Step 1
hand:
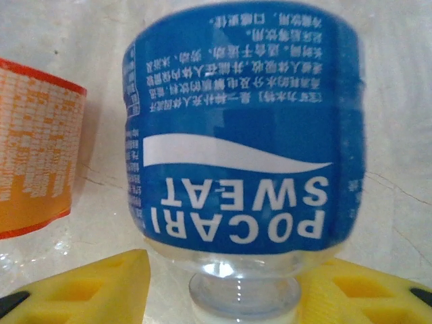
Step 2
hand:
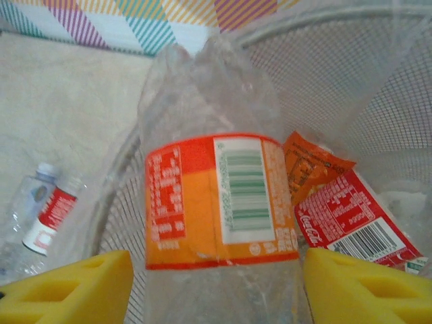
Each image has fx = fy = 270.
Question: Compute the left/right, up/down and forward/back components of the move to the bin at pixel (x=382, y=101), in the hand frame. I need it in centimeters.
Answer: Right: 11.8 centimeters; up: 2.9 centimeters; forward: 12.0 centimeters

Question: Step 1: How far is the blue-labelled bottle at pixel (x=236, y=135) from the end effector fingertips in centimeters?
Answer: 6.0 centimeters

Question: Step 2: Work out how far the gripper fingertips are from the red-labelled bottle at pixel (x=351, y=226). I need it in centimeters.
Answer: 9.3 centimeters

